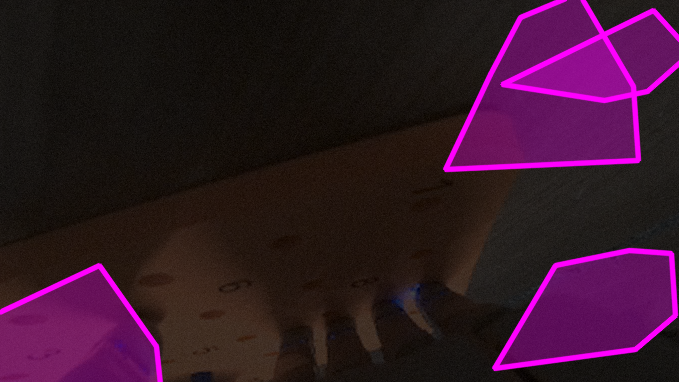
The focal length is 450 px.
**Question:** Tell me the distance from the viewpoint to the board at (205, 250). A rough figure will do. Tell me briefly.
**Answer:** The depth of the board at (205, 250) is 9cm.

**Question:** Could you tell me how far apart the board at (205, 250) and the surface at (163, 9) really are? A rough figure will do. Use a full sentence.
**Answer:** The direct distance between the board at (205, 250) and the surface at (163, 9) works out to 4cm.

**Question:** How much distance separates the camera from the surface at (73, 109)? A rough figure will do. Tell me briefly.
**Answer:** The surface at (73, 109) is at a depth of 8cm.

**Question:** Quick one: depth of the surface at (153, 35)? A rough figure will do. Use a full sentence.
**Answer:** The photo places the surface at (153, 35) at a depth of 7cm.

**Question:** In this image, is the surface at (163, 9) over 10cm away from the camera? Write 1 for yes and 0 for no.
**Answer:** 0

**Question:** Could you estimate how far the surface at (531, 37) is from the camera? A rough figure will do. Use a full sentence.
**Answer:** Looking through the camera, the surface at (531, 37) is about 9cm away.

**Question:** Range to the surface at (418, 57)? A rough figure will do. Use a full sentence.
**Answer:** The z-distance from the camera to the surface at (418, 57) is 9cm.

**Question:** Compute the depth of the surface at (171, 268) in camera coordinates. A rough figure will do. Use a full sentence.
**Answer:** From the viewpoint of this photo, the surface at (171, 268) is 10cm away.

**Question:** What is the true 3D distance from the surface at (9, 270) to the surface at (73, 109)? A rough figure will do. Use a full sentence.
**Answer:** The surface at (9, 270) and the surface at (73, 109) sit about 4cm from each other.

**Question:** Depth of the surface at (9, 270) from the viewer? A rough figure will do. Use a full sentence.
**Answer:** The photo places the surface at (9, 270) at a depth of 9cm.

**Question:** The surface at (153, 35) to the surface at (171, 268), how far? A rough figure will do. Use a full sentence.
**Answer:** The real-world distance between the surface at (153, 35) and the surface at (171, 268) is approximately 5cm.

